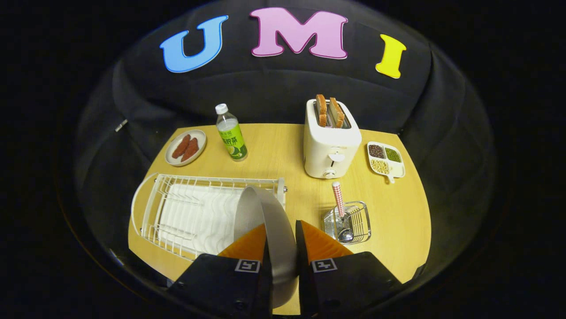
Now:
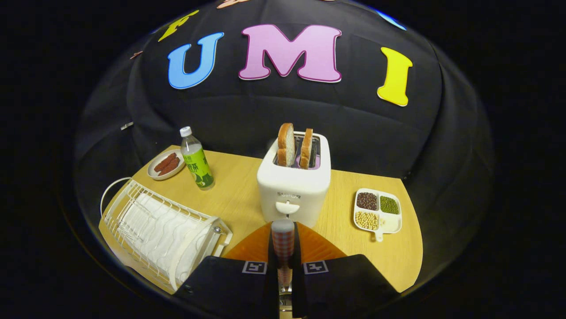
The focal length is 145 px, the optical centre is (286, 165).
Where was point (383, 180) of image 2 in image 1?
[384, 135]
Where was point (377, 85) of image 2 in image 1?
[375, 62]
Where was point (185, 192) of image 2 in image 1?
[220, 168]
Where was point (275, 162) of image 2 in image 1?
[320, 125]
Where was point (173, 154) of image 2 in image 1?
[187, 136]
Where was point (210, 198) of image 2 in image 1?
[249, 167]
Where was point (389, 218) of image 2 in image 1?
[395, 165]
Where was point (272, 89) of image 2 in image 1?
[285, 64]
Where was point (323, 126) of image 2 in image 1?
[331, 93]
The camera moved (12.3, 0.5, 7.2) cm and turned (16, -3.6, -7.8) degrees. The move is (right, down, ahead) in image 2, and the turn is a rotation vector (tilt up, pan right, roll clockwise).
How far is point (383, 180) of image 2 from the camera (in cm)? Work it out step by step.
Match in image 1: (384, 135)
Lens distortion: too large to triangulate
Depth ~ 43.1 cm
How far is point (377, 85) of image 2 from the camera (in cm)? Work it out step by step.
Match in image 1: (375, 62)
Lens distortion: too large to triangulate
Depth ~ 36.2 cm
